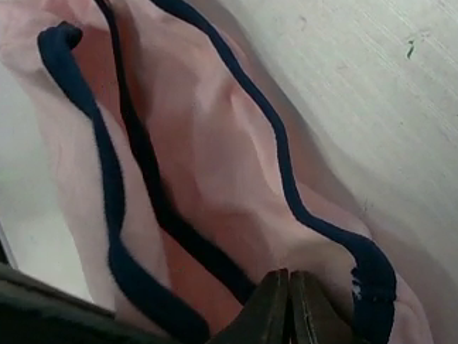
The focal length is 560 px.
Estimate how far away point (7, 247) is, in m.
0.488
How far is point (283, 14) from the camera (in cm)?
13.5
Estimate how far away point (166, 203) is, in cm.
17.5
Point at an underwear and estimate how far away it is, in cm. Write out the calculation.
Position in the image: (200, 147)
Endpoints: (89, 289), (289, 147)
Span in pixels = sqrt((289 - 89)^2 + (289 - 147)^2) = 245 px
True span: about 6.6 cm
Depth = focal length * true span / span in pixels = 560 * 6.6 / 245 = 15.1 cm
